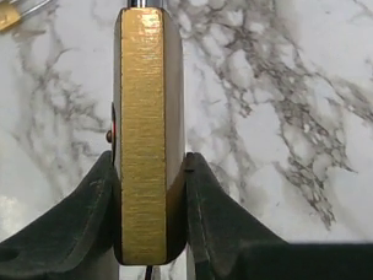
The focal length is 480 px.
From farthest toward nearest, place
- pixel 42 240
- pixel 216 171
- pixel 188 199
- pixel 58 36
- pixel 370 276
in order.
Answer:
pixel 58 36
pixel 216 171
pixel 188 199
pixel 42 240
pixel 370 276

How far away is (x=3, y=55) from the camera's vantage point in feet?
1.547

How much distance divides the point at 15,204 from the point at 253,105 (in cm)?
23.5

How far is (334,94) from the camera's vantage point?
457 mm

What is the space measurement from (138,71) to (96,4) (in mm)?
420

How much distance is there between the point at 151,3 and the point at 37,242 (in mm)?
53

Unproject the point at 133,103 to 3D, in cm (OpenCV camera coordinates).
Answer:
(-1.1, -0.7, 9.4)

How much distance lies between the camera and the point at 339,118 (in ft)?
1.478

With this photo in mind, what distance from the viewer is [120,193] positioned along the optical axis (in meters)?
0.096

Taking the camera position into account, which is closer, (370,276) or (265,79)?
(370,276)

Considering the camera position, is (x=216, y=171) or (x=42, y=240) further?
(x=216, y=171)

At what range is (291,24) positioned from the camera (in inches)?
18.80

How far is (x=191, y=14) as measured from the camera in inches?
18.97

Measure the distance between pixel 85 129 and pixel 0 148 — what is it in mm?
81

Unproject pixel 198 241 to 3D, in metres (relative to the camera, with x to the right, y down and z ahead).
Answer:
(0.002, 0.018, 0.089)

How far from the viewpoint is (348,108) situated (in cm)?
45.3

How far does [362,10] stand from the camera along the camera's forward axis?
0.481 meters

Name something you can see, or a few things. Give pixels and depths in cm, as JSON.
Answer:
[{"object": "large brass padlock", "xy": [142, 125], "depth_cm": 9.4}]
